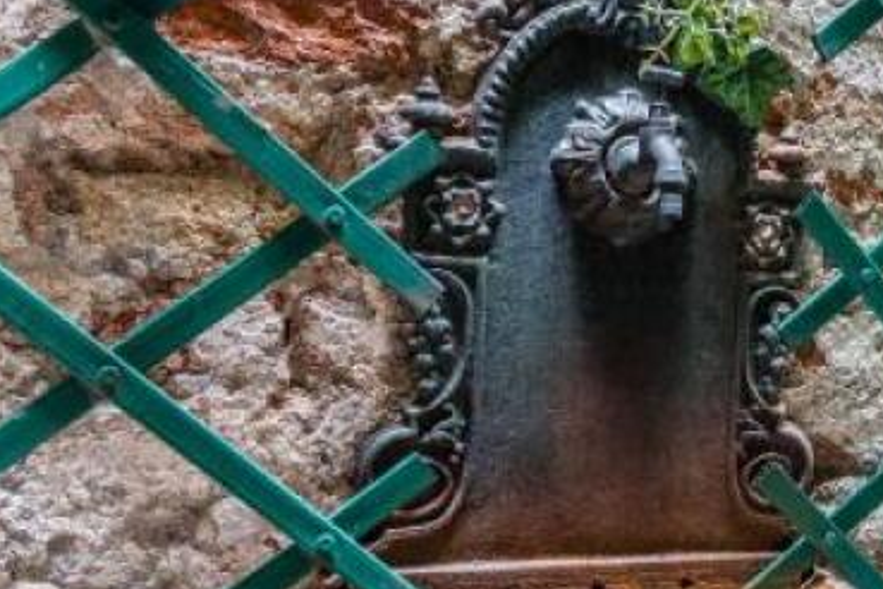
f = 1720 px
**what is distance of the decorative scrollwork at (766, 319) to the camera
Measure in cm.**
114 centimetres.

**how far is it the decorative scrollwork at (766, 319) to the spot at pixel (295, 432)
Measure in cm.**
32 centimetres.

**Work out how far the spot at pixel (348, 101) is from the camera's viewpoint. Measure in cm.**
105 centimetres.

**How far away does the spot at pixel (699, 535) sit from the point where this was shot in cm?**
114 centimetres.

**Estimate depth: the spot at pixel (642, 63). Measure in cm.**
109 centimetres.

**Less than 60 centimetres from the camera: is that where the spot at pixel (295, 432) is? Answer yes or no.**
No.

